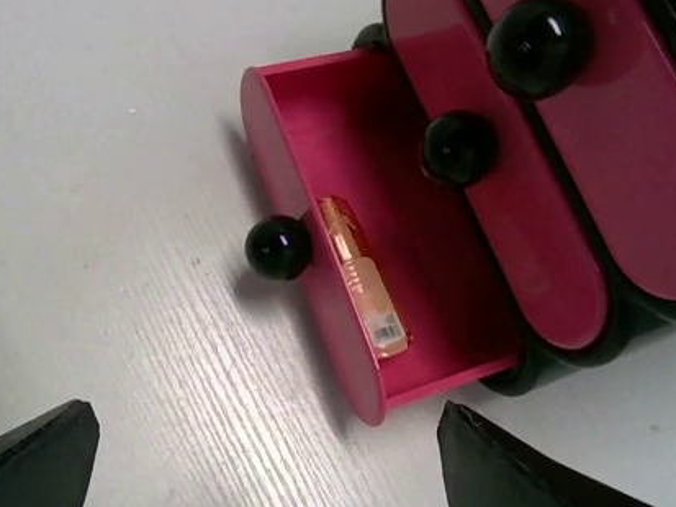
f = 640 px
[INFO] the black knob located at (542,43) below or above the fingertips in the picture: above
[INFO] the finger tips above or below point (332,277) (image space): below
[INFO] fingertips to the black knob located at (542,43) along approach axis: 11.1 cm
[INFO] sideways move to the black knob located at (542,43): right by 8.1 cm
